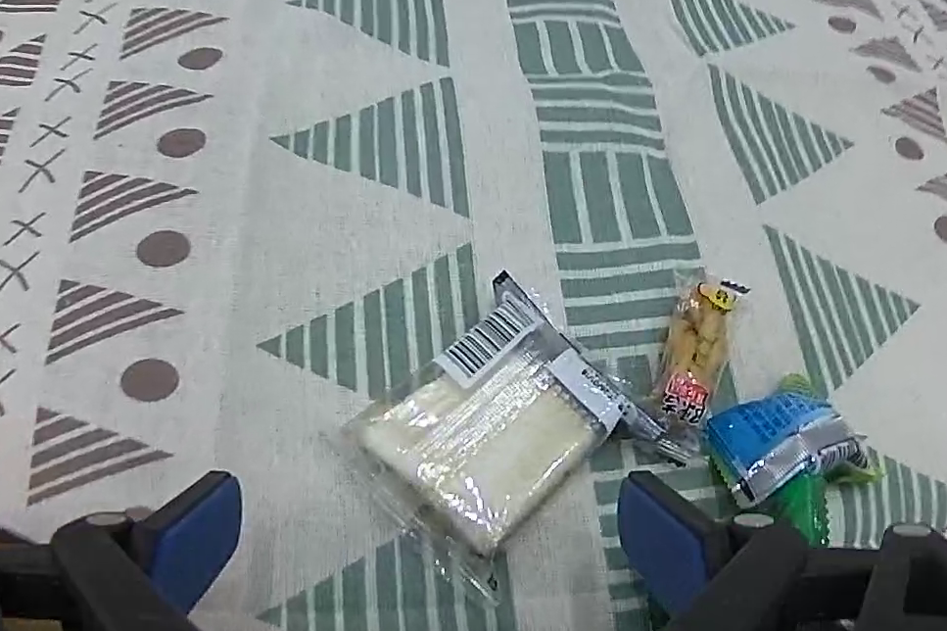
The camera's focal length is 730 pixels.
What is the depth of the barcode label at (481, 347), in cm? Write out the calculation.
Real size ≈ 3.0 cm
Opposite edges: (451, 375), (524, 308)
Size in pixels = √((524 − 451)² + (375 − 308)²) = 99 px
Distance from the camera = focal length × real size ÷ size in pixels = 730 × 3.0 ÷ 99 = 22.1 cm
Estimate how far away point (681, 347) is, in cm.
22.4
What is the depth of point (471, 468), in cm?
19.5
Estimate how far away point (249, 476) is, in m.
0.204
